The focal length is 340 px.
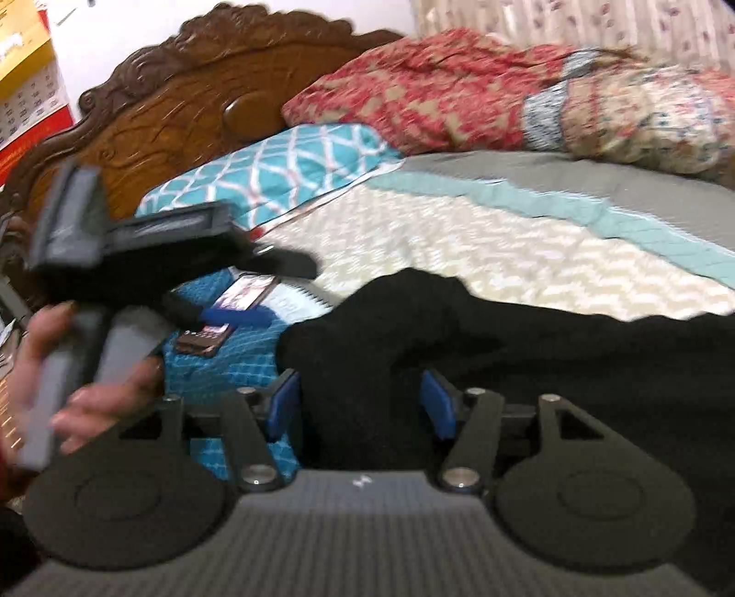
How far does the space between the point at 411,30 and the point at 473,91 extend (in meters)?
0.78

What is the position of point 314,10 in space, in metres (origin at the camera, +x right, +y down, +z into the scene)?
(-0.154, -0.990, 0.876)

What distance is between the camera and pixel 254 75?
0.82 m

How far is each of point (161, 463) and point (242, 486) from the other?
0.059 feet

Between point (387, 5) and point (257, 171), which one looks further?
point (387, 5)

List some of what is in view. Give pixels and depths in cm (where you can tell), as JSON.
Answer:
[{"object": "black pants", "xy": [528, 348]}, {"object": "bed", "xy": [459, 239], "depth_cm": 37.9}]

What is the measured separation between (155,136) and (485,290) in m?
0.90

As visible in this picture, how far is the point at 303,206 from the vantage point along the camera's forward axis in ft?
2.12

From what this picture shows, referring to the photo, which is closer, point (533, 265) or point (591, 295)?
point (591, 295)

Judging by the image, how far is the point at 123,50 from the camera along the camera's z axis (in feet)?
1.99

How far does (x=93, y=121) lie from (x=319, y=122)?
646mm

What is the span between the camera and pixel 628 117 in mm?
373

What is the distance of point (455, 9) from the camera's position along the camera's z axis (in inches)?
38.53

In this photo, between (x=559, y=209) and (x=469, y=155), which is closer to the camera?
(x=559, y=209)

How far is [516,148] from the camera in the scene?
1.828 feet

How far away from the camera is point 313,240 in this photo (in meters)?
0.50

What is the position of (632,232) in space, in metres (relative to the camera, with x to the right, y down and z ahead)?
(0.314, -0.073, 0.297)

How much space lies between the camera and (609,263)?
0.895 ft
